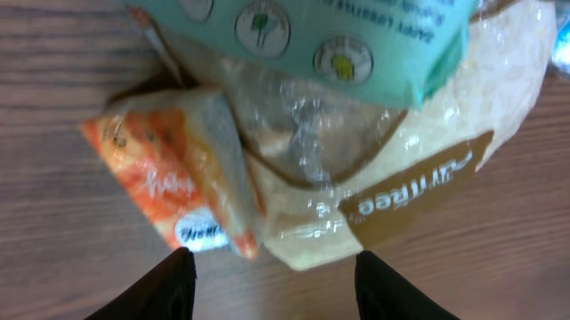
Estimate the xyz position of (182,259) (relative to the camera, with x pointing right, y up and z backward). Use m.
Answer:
(-0.029, -0.029, -0.084)

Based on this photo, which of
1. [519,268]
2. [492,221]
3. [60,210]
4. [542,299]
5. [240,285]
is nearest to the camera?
[60,210]

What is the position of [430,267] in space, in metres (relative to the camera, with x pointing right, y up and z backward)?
(0.125, -0.092, -0.242)

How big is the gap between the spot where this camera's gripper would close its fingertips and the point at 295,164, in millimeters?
41

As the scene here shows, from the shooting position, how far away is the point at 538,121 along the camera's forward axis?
0.18 m

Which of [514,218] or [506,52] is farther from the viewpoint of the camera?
[514,218]

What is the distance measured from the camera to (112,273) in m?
0.17

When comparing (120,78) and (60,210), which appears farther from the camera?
(60,210)

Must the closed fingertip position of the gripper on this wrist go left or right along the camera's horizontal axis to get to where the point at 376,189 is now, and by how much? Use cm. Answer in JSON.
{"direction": "right", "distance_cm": 4.0}

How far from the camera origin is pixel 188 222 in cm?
12.5

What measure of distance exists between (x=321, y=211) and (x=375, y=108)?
0.05 m

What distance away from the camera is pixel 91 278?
0.17 m

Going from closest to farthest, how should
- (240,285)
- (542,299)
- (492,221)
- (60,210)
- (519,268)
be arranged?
(60,210) → (240,285) → (492,221) → (519,268) → (542,299)

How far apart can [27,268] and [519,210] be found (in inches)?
13.22

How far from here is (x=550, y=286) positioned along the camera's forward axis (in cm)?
31.0

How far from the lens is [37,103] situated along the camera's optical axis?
0.385 ft

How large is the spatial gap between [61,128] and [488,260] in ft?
1.07

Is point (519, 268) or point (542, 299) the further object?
point (542, 299)

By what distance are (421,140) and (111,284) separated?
0.20m

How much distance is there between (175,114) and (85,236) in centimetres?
11.1

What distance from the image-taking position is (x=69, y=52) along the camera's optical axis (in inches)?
4.33

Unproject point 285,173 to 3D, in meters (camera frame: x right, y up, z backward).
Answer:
(0.001, -0.006, -0.122)

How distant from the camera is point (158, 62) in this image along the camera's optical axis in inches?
4.66

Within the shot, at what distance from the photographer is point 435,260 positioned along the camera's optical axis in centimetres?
23.8

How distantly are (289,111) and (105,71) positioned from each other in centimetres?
7.7

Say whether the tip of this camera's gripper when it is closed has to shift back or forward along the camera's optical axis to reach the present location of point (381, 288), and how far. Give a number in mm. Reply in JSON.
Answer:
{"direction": "back", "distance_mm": 23}

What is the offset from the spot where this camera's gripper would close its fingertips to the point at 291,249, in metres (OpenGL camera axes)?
(0.005, -0.013, -0.056)
